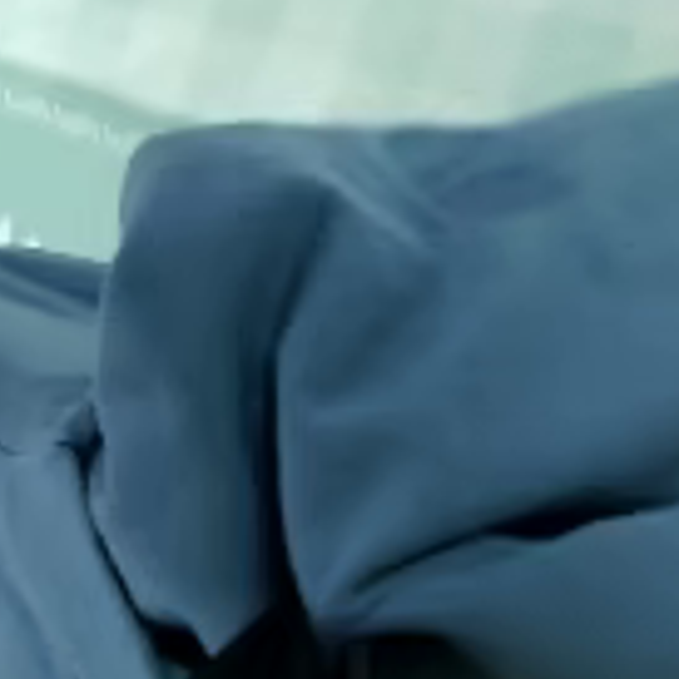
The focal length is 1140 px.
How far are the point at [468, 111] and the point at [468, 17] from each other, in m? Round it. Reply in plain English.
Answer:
The distance separating the point at [468, 111] and the point at [468, 17] is roughly 0.04 m.
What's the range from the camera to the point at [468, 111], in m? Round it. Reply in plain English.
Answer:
The range from the camera to the point at [468, 111] is 0.44 m.
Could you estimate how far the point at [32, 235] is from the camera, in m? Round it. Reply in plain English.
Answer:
From the viewpoint of this photo, the point at [32, 235] is 0.55 m away.
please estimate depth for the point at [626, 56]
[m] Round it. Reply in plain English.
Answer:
Along the camera's viewing axis, the point at [626, 56] is 0.42 m out.
